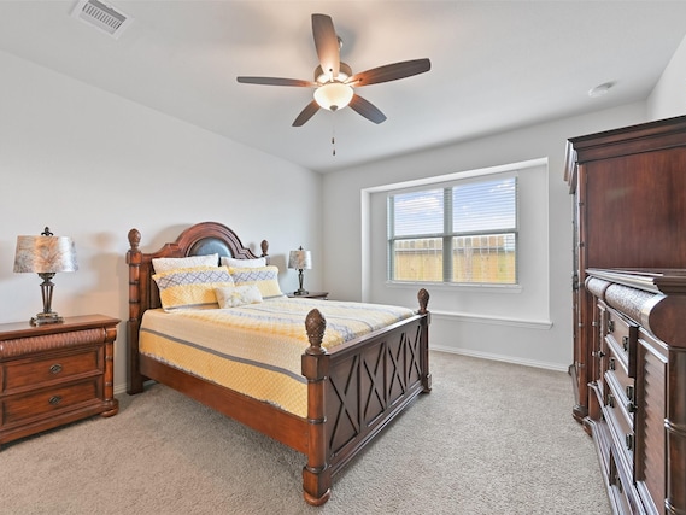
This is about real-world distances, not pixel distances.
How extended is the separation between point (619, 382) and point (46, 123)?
4065 millimetres

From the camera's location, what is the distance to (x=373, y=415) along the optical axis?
2.16 metres

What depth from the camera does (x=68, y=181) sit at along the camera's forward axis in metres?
2.59

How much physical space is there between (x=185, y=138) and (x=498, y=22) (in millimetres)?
3039

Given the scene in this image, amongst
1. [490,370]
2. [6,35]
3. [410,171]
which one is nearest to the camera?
[6,35]

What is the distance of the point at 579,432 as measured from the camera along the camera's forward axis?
229 centimetres

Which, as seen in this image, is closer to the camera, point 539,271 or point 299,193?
point 539,271

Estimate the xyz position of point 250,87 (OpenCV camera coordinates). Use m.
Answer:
(-0.82, -1.48, 2.75)

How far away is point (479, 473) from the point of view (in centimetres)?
184

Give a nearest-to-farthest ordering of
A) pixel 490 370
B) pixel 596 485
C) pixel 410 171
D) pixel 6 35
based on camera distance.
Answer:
pixel 596 485 → pixel 6 35 → pixel 490 370 → pixel 410 171

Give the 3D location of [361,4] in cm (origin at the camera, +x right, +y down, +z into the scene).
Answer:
(10, -148, 188)

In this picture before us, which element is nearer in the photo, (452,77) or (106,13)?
(106,13)

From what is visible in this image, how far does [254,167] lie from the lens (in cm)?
425

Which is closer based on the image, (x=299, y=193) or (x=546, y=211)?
(x=546, y=211)

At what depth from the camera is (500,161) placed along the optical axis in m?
3.88

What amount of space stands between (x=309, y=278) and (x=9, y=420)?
12.0 feet

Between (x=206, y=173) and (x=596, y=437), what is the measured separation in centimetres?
406

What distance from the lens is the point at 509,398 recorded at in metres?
2.84

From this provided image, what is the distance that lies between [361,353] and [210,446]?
3.76ft

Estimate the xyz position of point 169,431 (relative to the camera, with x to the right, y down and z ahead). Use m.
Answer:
(-1.23, 1.22, 2.20)

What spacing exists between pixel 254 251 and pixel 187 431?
2451mm

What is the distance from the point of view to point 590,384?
86.2 inches

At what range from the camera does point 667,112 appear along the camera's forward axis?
2.55 metres
